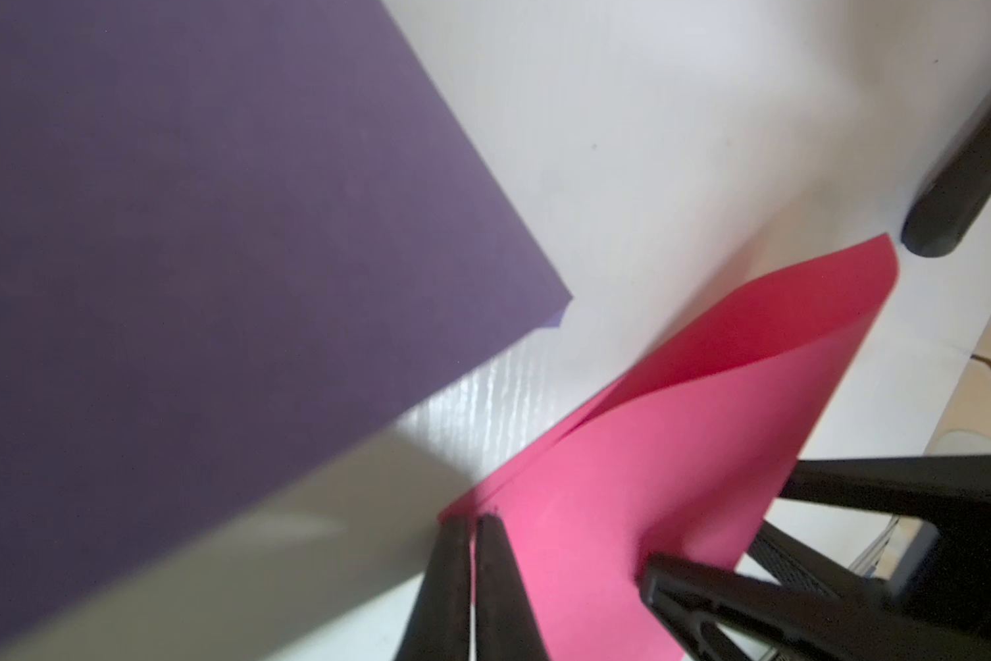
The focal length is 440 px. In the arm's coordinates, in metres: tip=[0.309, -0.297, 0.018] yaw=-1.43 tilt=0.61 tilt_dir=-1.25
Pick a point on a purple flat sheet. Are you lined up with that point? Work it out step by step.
Purple flat sheet: at (116, 169)
Going straight down, the gripper lands at: (462, 525)
Offset right in the image ~ -0.045 m
Offset up in the image ~ 0.075 m
Image right, in the arm's axes = (cos(yaw), sin(yaw)) = (cos(-1.43), sin(-1.43)) = (0.140, -0.990)
Image up, in the arm's axes = (-sin(yaw), cos(yaw)) = (0.990, 0.140)
Move = offset right * image right + offset up * image up = -0.045 * (0.140, -0.990) + 0.075 * (0.990, 0.140) = (0.068, 0.055) m
Target = tip + move = (0.309, -0.297) + (0.068, 0.055) = (0.377, -0.242) m
Length of the move = sqrt(0.068**2 + 0.055**2) = 0.087 m
Lined up (within 0.02 m)? 0.087 >= 0.02, so no
